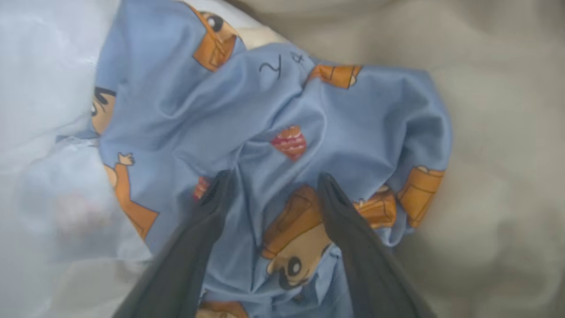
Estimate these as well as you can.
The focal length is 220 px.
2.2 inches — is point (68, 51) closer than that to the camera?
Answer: no
